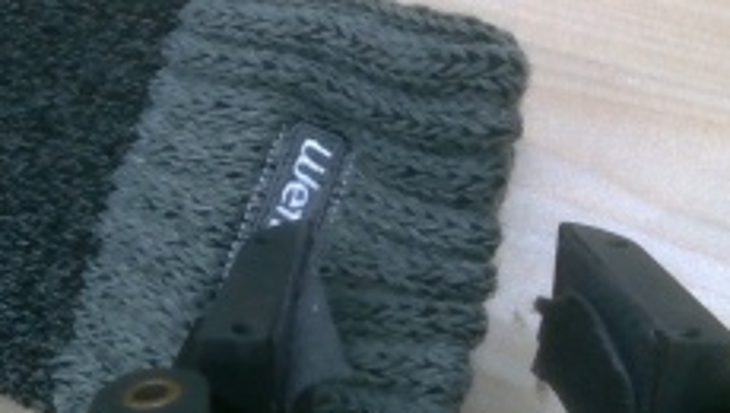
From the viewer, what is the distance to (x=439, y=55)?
0.410ft

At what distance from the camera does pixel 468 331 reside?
0.111 m

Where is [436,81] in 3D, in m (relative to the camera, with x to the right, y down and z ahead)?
(0.013, -0.023, 0.129)

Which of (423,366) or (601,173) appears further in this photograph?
(601,173)

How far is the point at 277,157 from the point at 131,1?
0.050 metres

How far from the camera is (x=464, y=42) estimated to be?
122mm

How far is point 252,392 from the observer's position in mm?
71

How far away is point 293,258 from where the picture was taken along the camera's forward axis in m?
0.090

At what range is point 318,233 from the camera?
11.5 centimetres

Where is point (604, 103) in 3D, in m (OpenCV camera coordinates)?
(0.053, -0.023, 0.152)

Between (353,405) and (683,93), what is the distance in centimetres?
10.0

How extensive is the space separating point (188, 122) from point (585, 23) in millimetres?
91

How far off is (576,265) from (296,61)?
7.2cm

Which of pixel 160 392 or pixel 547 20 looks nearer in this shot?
pixel 160 392

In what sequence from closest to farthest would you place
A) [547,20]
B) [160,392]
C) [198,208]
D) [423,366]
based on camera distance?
[160,392]
[423,366]
[198,208]
[547,20]

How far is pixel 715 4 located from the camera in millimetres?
156

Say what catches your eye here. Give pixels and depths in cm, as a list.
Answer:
- ribbed cuff (366, 166): 13.6 cm
- small black label (306, 182): 12.8 cm

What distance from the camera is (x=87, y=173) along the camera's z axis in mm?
141
